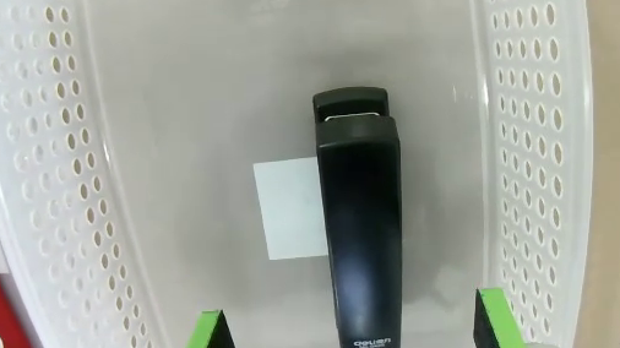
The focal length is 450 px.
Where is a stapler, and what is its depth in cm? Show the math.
Location: (360, 237)
Opposite edges: (324, 224), (401, 219)
Size in pixels = √((401 − 324)² + (224 − 219)²) = 77 px
Physical size ≈ 2.8 cm
Depth = focal length × physical size ÷ size in pixels = 450 × 2.8 ÷ 77 = 16.4 cm
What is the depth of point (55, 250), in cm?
17.0
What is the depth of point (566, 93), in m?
0.13
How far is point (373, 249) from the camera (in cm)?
16.5
